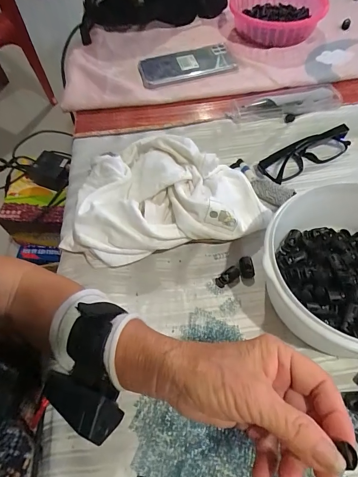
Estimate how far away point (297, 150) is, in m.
0.403
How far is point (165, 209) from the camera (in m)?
0.353
